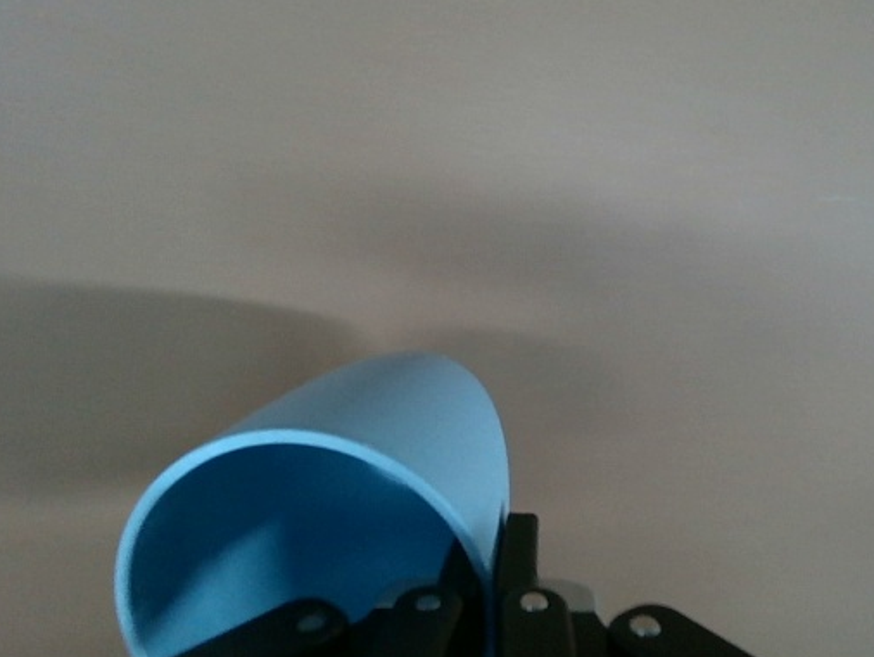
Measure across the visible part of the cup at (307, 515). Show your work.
True size ≈ 6.8 cm
Edge pixels: (146, 492), (498, 544)
Size in pixels = √((498 − 146)² + (544 − 492)²) = 356 px
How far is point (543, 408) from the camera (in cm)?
31.0
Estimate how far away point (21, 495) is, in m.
0.239
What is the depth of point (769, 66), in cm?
30.4
